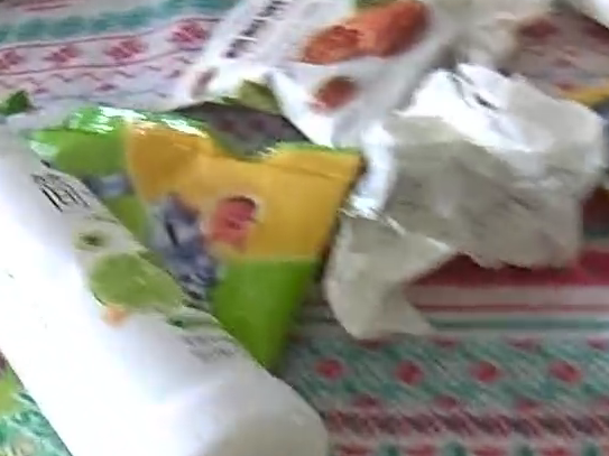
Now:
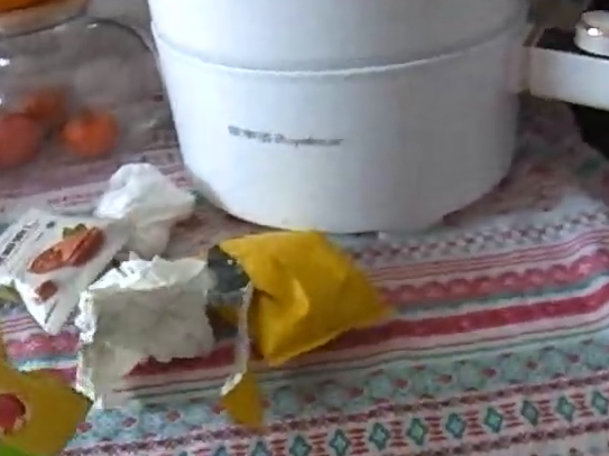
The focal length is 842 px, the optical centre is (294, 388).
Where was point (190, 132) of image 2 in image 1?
out of view
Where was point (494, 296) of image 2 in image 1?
out of view
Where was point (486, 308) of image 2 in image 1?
out of view
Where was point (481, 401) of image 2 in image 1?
out of view
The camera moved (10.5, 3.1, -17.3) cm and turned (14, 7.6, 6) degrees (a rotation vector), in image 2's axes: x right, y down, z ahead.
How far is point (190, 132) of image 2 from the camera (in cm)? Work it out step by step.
Match in image 1: out of view, so can't triangulate
Depth by eye ≈ 48.0 cm
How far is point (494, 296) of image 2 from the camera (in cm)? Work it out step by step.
Match in image 1: out of view, so can't triangulate
Depth by eye ≈ 44.0 cm
